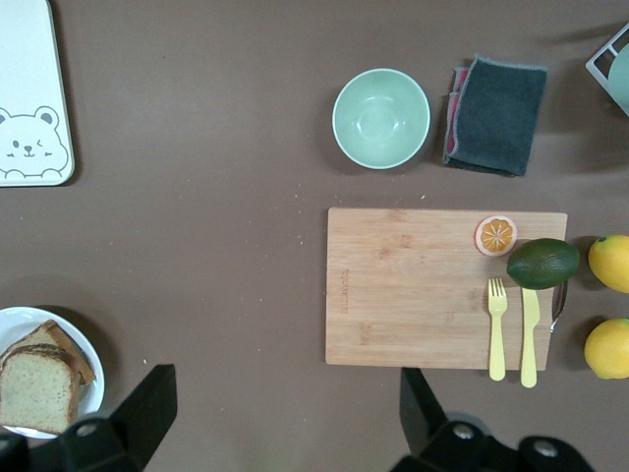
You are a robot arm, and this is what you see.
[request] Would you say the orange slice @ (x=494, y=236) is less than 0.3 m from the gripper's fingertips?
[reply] nope
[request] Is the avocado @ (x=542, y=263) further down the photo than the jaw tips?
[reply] Nope.
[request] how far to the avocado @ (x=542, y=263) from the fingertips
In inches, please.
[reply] It measures 16.9 in.
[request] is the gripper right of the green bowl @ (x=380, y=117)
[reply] nope
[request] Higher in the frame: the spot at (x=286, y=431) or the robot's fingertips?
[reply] In the frame, the robot's fingertips appear higher than the spot at (x=286, y=431).
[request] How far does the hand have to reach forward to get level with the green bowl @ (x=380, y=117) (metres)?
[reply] That'd be 0.364 m.
